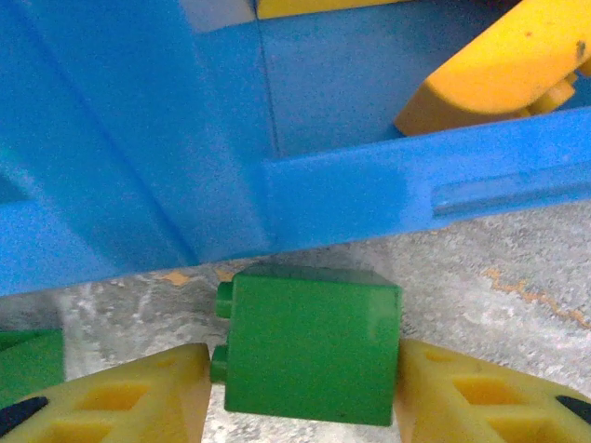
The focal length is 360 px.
- what is distance of the green brick at (310, 352) to the camera
(a) 15.6 cm (b) 8.0 cm
- b
- How far away from the viewer does the surface at (329, 416) sit?
(a) 15.7 cm (b) 8.0 cm
- b
- Estimate the real-world distance between the green brick at (310, 352) and the table at (482, 296).
(a) 6.3 cm (b) 10.3 cm
- a
- Give the 3D distance separating the bin at (139, 166) and the surface at (329, 416).
(a) 3.2 cm (b) 14.8 cm (c) 6.9 cm (d) 32.1 cm
- c
- Tell me which of the table at (482, 296) and the surface at (269, 302) is more distant from the lens.
(a) the table at (482, 296) (b) the surface at (269, 302)
- a
- How far are the surface at (384, 33) and the surface at (558, 292) from each other?
(a) 9.6 cm (b) 43.8 cm (c) 4.5 cm (d) 20.6 cm
- a
